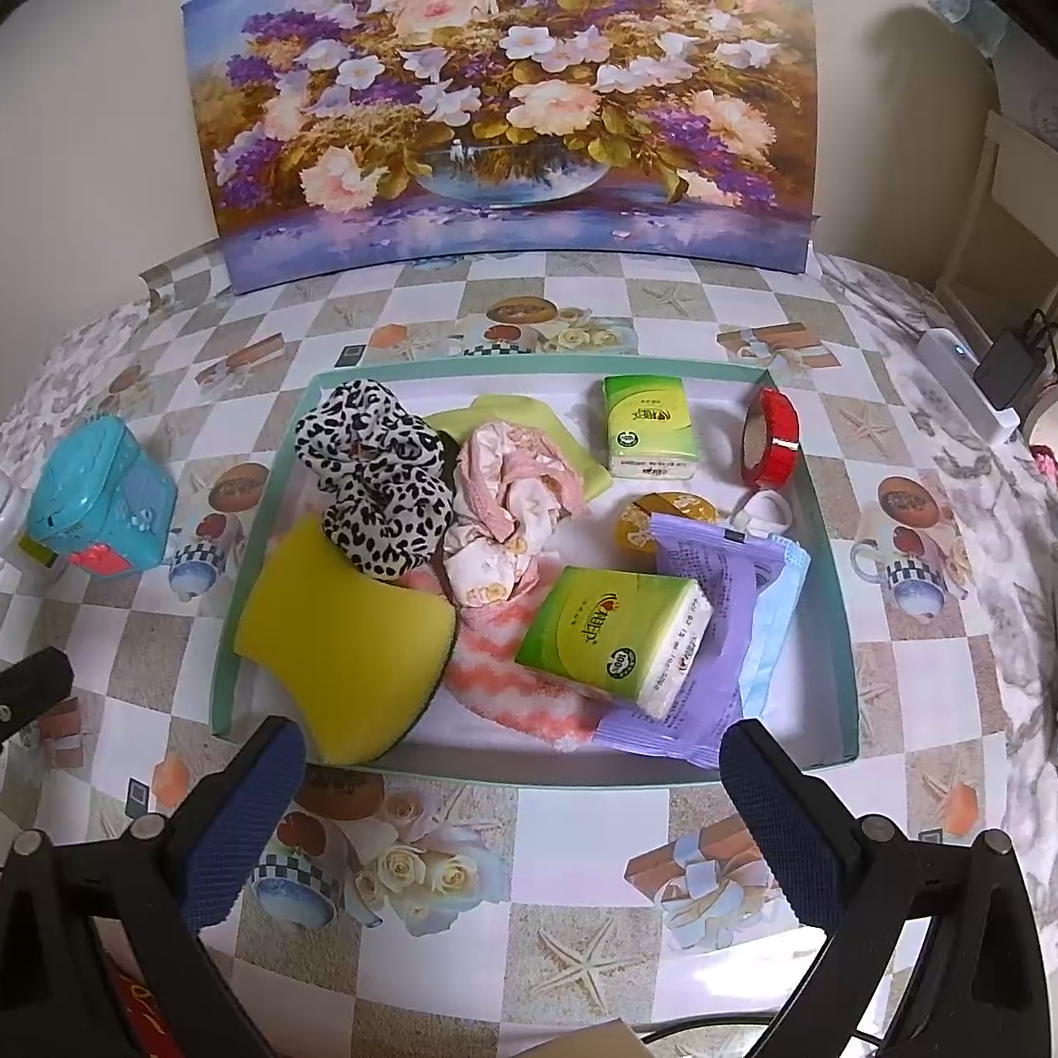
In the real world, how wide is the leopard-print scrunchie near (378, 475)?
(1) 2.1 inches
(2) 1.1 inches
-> 1
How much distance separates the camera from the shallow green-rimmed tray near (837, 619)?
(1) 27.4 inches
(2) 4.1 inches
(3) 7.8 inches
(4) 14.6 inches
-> 3
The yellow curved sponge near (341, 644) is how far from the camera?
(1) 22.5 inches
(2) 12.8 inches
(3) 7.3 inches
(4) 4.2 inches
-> 3
